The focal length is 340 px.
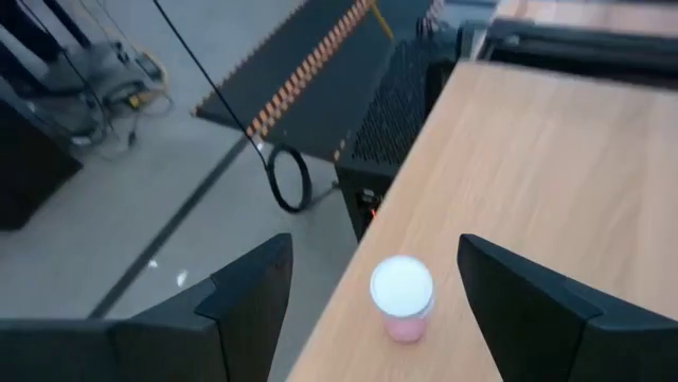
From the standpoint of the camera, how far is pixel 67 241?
1630 mm

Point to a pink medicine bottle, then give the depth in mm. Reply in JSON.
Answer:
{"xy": [402, 297], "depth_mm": 143}

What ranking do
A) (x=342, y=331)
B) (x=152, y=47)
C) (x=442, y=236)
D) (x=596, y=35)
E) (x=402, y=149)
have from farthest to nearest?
(x=152, y=47)
(x=402, y=149)
(x=596, y=35)
(x=442, y=236)
(x=342, y=331)

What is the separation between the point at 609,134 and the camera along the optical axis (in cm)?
24.5

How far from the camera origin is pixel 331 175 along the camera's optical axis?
5.118 feet

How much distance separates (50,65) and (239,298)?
3.18 metres

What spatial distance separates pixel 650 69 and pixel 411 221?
0.47 meters

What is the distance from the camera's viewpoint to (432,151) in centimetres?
26.5

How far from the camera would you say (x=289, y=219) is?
4.815 feet

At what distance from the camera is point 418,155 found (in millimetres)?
265

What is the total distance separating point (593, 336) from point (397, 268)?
0.319ft

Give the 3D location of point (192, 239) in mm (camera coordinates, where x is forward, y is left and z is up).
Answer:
(1502, 657, -195)

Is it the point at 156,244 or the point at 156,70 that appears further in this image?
the point at 156,70

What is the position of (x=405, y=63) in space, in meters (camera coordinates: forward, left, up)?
(1.007, -0.187, 0.387)

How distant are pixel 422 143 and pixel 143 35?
10.466ft

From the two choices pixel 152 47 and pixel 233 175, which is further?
pixel 152 47

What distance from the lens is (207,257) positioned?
1.44m

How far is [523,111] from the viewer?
271mm
